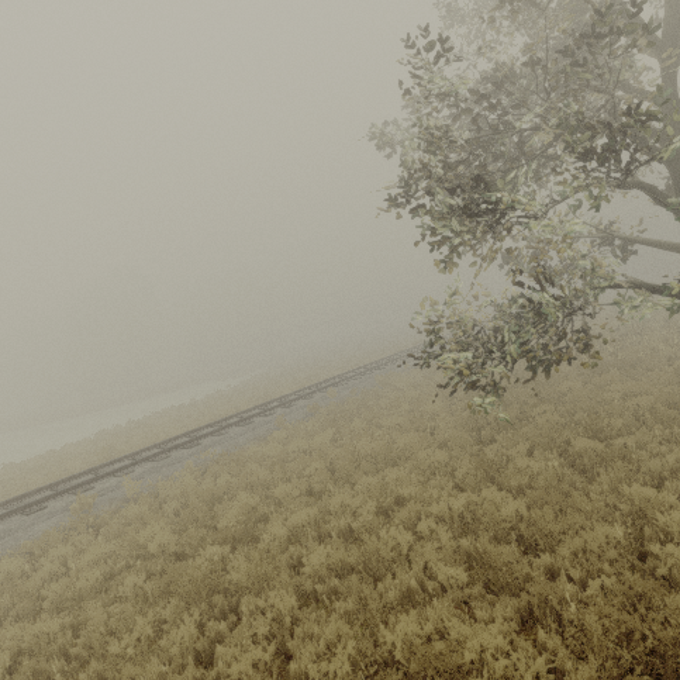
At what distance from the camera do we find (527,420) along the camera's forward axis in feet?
39.1

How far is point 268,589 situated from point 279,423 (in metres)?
10.2

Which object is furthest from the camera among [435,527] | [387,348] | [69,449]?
[387,348]

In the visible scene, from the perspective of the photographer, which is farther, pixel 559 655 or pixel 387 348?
pixel 387 348

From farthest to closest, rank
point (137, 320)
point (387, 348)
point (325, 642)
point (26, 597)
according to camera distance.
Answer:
point (137, 320), point (387, 348), point (26, 597), point (325, 642)

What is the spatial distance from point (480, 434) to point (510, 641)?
7.60 metres

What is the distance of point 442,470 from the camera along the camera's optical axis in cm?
990

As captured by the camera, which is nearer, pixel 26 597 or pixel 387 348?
pixel 26 597

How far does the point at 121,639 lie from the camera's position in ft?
20.2

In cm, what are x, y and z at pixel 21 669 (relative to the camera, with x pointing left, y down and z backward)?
(391, 402, -567)

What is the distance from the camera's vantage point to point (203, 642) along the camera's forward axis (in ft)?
19.4

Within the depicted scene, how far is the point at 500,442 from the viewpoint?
34.9 feet

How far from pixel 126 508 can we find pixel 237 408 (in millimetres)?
11274

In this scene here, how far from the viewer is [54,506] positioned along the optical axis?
474 inches

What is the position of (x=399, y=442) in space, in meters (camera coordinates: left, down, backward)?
(-1.45, 2.53, -11.54)

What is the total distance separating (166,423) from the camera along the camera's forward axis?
81.9 ft

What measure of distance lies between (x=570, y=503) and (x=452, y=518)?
2.00 metres

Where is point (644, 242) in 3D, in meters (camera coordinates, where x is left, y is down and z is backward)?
(-7.25, -2.36, -10.92)

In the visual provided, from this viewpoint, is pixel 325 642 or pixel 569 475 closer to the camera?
pixel 325 642

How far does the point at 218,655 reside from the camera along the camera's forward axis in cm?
558
